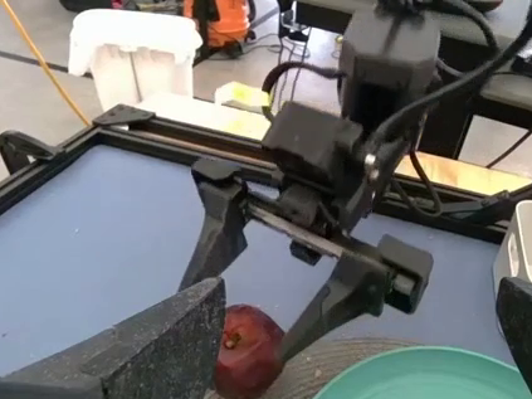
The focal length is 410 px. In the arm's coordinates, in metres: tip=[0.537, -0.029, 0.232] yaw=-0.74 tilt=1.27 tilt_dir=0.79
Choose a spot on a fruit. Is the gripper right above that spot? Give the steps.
Fruit: at (249, 350)
Spot straight below the gripper: below the picture
Offset right in the picture ≈ -0.041 m
Offset up in the picture ≈ 0.091 m
Picture right, in the arm's axes = (cos(yaw), sin(yaw)) = (cos(-0.74), sin(-0.74)) = (0.738, -0.674)
Picture up, in the arm's axes = (-sin(yaw), cos(yaw)) = (0.674, 0.738)
Move = offset right · picture right + offset up · picture up = -0.041 · (0.738, -0.674) + 0.091 · (0.674, 0.738) = (0.031, 0.095) m
New position = tip + move = (0.537, -0.029) + (0.031, 0.095) = (0.568, 0.066) m
Distance to move = √(0.031² + 0.095²) = 0.100 m
Lined up (within 0.02 m)? 0.100 ≥ 0.02, so no
